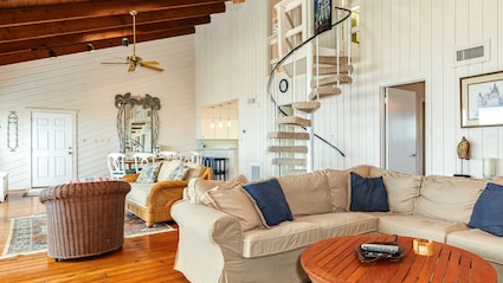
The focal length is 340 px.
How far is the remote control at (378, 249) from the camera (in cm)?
210.0
